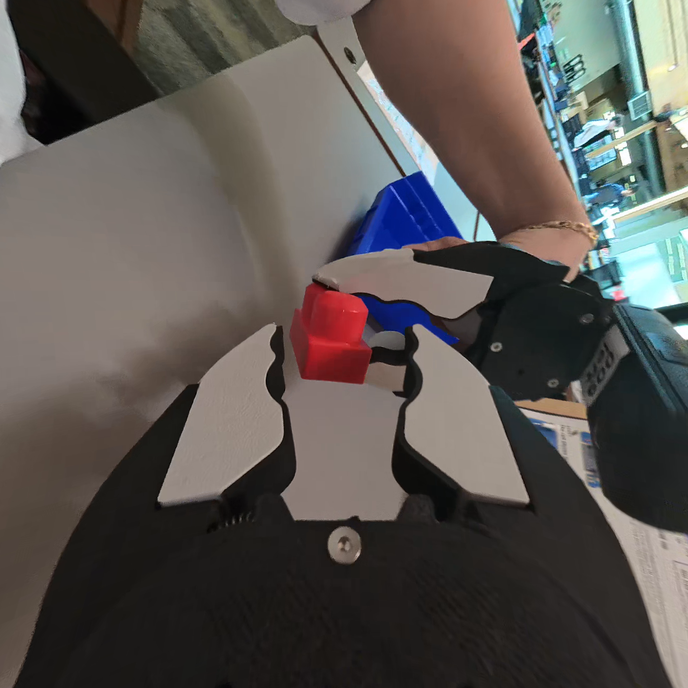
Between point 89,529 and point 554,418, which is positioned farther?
point 554,418

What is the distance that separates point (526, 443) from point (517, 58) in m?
0.25

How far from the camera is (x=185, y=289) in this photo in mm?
269

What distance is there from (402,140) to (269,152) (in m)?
0.42

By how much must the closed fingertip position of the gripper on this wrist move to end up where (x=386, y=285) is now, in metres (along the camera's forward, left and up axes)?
(0.005, -0.022, 0.023)

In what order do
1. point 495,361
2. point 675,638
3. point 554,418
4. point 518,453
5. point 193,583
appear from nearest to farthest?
1. point 193,583
2. point 518,453
3. point 495,361
4. point 675,638
5. point 554,418

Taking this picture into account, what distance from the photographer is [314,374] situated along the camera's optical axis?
0.442ft

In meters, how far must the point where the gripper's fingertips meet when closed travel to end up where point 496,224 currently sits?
0.17

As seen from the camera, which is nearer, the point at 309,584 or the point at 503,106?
the point at 309,584

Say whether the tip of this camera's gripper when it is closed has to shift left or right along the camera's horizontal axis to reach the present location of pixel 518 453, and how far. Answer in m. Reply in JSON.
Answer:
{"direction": "right", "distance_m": 0.042}

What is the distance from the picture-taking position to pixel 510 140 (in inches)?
7.70

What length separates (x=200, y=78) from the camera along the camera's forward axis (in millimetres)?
1183

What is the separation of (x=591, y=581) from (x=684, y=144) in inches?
297.48

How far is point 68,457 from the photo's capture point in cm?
19.6

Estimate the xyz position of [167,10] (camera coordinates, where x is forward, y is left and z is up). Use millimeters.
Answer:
(1147, 703, 1325)

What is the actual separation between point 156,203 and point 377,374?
0.26 metres

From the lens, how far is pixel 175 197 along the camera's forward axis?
0.28 metres

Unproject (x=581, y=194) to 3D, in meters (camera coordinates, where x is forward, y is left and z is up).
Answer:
(4.031, -3.320, 2.084)

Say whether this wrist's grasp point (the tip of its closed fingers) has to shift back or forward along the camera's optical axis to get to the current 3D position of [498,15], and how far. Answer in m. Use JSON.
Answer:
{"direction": "forward", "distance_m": 0.034}

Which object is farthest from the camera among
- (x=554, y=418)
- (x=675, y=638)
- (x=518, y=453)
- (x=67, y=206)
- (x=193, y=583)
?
(x=554, y=418)

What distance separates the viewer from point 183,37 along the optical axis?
117.2cm

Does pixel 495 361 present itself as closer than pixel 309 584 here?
No

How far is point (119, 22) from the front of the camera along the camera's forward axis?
0.63 metres

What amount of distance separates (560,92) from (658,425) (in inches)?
264.14

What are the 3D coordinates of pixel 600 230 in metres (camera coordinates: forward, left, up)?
(4.368, -3.879, 1.721)

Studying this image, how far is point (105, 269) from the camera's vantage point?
0.23 metres

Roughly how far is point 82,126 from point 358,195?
35.7 centimetres
